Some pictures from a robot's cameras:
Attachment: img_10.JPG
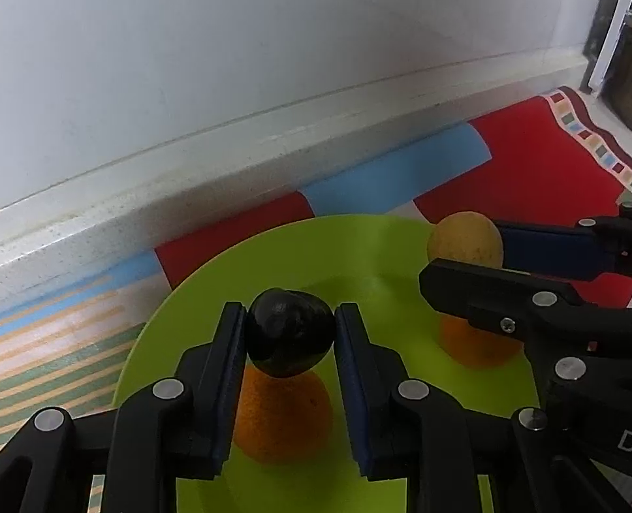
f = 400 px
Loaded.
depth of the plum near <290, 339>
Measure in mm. 108
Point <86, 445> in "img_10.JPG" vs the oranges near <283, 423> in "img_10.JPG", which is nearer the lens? point <86, 445> in "img_10.JPG"
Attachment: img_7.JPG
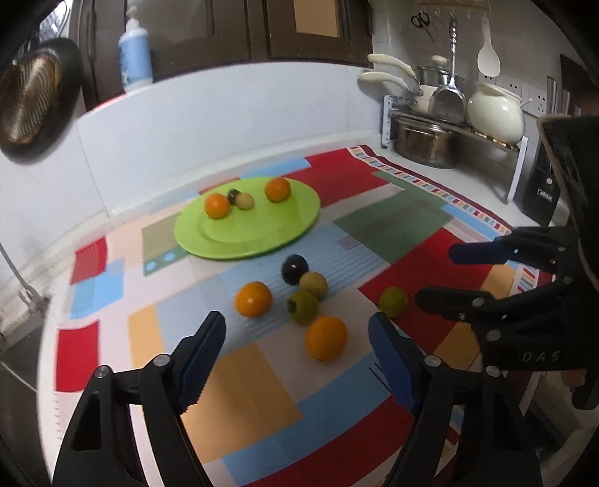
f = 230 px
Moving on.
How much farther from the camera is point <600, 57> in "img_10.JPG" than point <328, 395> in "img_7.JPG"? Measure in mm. 207
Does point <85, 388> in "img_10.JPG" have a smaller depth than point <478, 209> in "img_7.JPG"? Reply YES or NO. YES.
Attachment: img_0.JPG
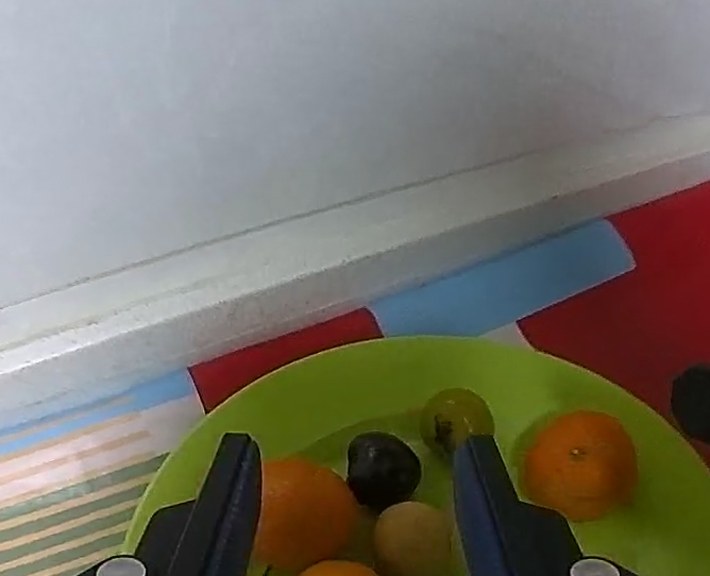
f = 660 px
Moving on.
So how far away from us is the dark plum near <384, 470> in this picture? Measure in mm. 222
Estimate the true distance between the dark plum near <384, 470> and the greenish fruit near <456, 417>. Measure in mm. 35
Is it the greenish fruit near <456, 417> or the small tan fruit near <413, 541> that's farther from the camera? greenish fruit
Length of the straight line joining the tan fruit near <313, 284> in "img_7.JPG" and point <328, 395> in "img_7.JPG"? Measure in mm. 99
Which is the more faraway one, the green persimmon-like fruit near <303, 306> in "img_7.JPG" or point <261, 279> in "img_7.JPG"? point <261, 279> in "img_7.JPG"
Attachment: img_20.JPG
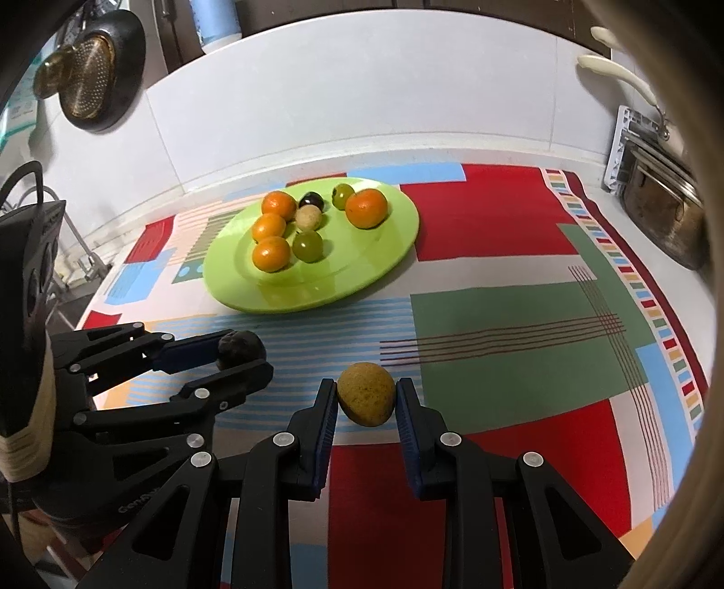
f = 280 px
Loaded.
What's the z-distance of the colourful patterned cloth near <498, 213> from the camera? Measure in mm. 273
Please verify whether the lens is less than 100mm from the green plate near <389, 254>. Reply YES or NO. NO.
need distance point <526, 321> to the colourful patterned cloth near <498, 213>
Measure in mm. 152
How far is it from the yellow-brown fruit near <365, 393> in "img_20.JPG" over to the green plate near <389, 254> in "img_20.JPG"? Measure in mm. 138
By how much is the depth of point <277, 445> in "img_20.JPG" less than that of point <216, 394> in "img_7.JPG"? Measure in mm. 78
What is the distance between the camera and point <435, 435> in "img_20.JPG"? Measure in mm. 79
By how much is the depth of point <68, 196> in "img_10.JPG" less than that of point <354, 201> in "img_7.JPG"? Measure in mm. 201
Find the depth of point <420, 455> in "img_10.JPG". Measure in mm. 67
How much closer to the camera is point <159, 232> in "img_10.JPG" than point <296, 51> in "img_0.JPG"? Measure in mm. 43
